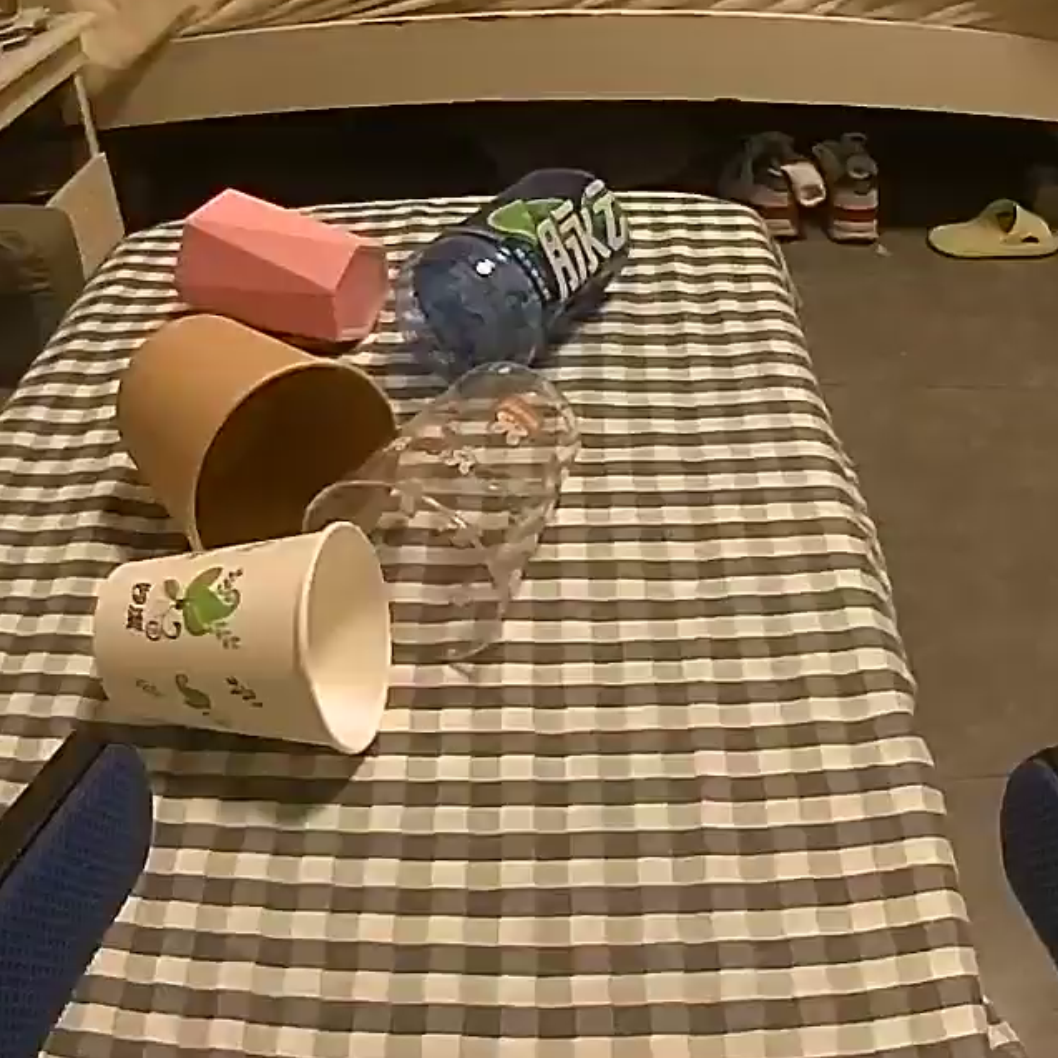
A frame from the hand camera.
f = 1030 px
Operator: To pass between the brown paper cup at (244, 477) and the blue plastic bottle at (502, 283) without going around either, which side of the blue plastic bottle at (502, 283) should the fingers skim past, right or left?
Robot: left
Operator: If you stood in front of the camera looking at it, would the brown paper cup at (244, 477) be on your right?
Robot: yes
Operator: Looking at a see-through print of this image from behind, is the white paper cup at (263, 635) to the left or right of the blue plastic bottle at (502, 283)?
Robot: right
